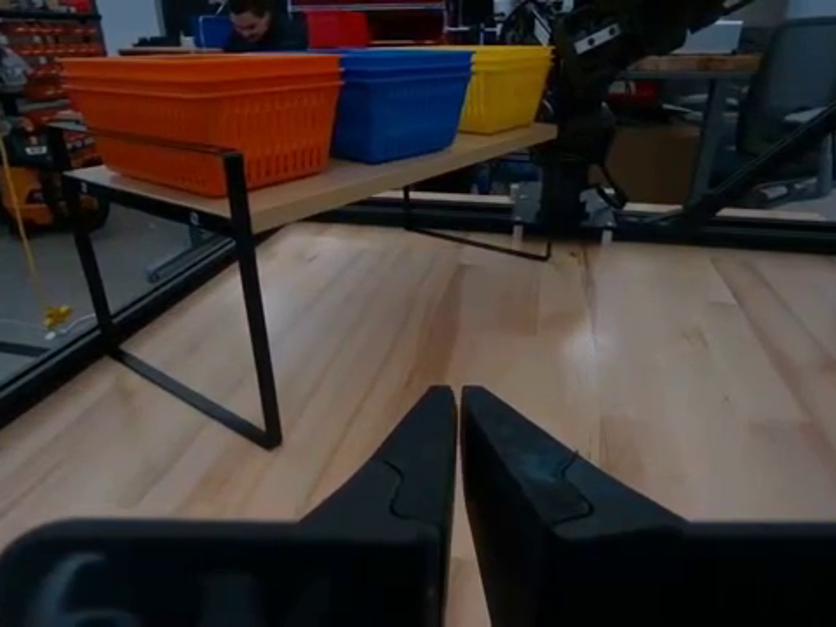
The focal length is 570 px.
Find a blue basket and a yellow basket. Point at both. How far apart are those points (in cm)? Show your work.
Blue basket: pixel (403, 93), depth ~ 38.5 cm
Yellow basket: pixel (507, 67), depth ~ 48.2 cm
Gap in the image plane ~ 10.7 cm
Depth gap = 48.2 - 38.5 = 9.7 cm
Total distance = sqrt(gap in the image plane**2 + depth gap**2) = sqrt(10.7**2 + 9.7**2) = 14.4 cm
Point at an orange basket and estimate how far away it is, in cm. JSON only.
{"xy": [248, 103], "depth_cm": 30.8}
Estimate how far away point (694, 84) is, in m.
2.25
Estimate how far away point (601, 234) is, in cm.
68.5
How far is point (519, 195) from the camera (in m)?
0.72
